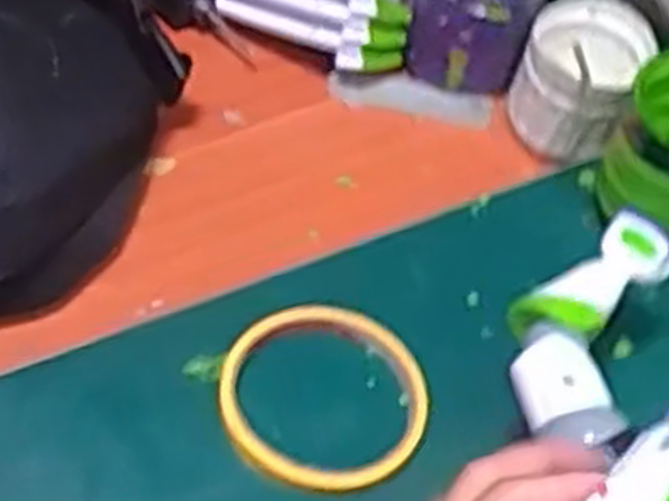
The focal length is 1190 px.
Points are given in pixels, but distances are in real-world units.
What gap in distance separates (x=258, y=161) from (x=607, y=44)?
193 mm

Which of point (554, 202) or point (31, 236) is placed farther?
point (554, 202)

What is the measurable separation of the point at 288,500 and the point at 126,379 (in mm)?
90

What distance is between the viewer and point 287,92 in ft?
2.151

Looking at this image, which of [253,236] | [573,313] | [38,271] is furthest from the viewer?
[253,236]

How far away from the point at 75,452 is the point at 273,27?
0.261m

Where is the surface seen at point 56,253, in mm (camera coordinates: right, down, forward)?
(-129, 1, 543)

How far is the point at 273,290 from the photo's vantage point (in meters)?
0.560

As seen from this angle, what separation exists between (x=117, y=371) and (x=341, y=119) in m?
0.200

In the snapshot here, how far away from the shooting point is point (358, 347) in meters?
0.540

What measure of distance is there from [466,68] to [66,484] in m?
0.305

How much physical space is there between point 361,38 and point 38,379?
0.799 ft

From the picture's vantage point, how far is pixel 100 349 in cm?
52.8

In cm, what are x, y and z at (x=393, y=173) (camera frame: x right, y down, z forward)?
(3.0, -4.0, 62.3)

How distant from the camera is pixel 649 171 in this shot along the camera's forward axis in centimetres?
55.6

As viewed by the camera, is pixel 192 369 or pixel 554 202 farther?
pixel 554 202

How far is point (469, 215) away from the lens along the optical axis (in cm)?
60.1

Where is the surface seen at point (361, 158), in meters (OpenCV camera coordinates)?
(0.014, -0.049, 0.629)

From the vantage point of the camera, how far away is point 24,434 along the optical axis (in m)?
0.504

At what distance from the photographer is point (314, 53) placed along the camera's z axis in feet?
2.115

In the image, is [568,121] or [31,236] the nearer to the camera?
[31,236]

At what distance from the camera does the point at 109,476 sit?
498 mm

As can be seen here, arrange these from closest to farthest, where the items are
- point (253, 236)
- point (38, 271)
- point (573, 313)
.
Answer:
point (573, 313), point (38, 271), point (253, 236)
